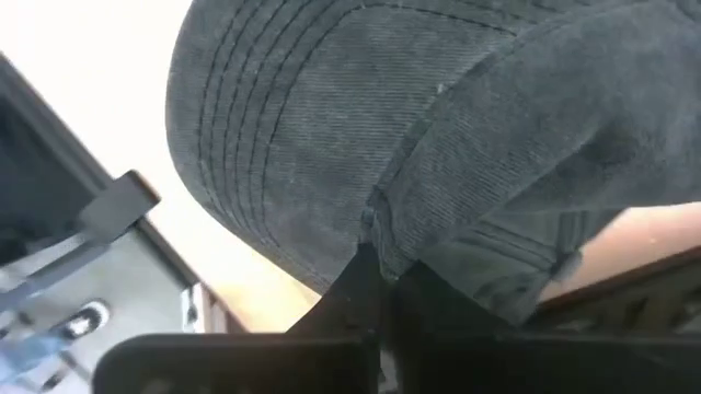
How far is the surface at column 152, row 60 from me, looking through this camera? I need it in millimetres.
203 millimetres

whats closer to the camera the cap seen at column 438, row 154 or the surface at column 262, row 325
The cap seen at column 438, row 154

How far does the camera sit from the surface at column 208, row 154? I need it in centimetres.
12.3 centimetres

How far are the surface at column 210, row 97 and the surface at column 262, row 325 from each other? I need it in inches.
8.6 inches

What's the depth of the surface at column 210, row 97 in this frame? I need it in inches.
4.6 inches

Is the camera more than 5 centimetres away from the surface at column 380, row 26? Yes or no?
Yes

